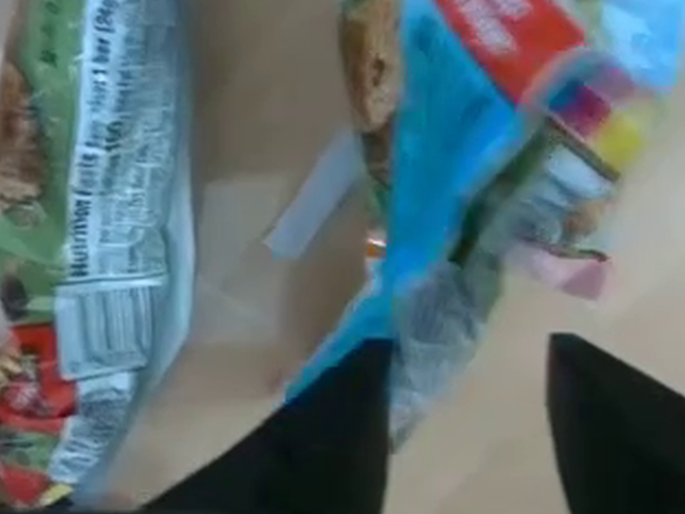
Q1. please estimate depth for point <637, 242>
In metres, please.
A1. 0.19 m

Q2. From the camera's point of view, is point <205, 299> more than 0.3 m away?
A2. no

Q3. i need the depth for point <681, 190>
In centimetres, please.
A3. 19 cm

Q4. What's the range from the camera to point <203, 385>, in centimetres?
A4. 18 cm

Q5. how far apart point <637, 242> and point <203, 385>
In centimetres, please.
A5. 12 cm

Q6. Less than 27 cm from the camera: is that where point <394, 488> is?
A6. yes

